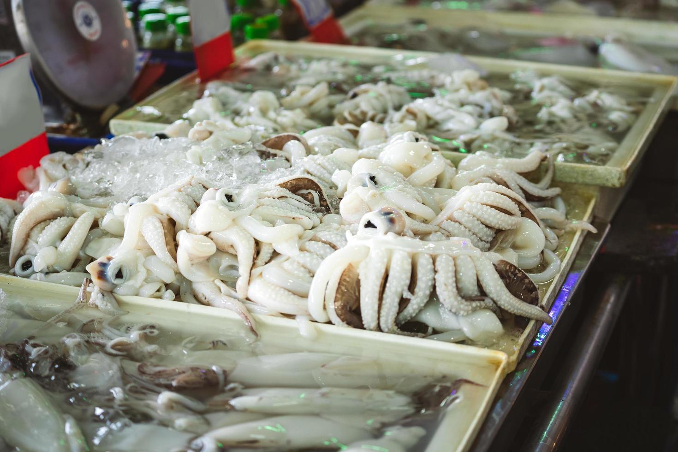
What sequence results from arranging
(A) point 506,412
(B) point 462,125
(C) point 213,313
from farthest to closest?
(B) point 462,125, (C) point 213,313, (A) point 506,412

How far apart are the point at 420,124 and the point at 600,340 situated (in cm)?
128

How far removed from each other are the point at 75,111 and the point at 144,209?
6.10ft

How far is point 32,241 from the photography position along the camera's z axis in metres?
2.15

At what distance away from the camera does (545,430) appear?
6.19ft

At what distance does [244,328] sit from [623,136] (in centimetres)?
203

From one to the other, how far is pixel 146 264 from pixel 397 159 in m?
0.86

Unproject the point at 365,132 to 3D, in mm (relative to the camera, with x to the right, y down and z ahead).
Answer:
(104, -371, 2746)

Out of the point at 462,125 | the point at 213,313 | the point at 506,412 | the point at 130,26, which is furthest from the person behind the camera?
the point at 130,26

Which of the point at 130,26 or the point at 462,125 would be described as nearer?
the point at 462,125

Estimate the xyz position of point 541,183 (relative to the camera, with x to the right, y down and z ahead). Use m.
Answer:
(0.74, -0.16, 2.52)

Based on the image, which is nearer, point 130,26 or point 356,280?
point 356,280

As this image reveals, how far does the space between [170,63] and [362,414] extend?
3584 millimetres

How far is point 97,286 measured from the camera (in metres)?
1.94

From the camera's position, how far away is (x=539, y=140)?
301cm

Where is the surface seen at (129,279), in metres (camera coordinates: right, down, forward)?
(-0.60, 0.15, 1.97)

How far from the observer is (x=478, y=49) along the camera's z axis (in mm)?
5020

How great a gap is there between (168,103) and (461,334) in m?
2.37

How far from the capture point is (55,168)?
254cm

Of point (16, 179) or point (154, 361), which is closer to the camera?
point (154, 361)

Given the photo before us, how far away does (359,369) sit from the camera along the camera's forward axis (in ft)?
5.59

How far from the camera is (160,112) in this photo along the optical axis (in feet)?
11.3

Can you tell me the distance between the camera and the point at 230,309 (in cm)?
189
